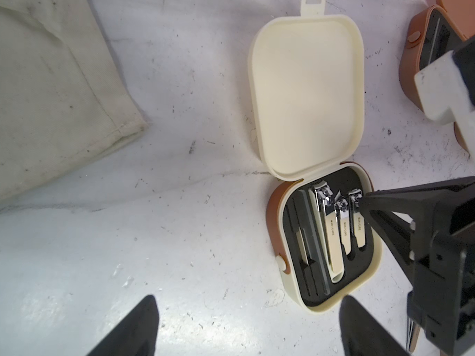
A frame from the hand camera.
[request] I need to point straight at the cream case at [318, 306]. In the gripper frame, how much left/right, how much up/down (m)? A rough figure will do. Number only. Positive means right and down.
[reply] +0.06, +0.10
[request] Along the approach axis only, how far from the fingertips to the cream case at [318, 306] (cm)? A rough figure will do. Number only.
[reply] 7
